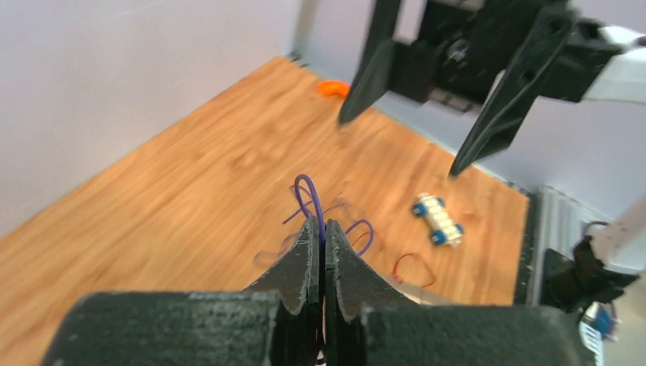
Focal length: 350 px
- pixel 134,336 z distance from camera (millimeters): 32
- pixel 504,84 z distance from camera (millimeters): 234
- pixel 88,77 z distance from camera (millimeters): 462
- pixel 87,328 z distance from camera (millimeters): 32
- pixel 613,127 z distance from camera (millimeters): 726
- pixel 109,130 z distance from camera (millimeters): 542
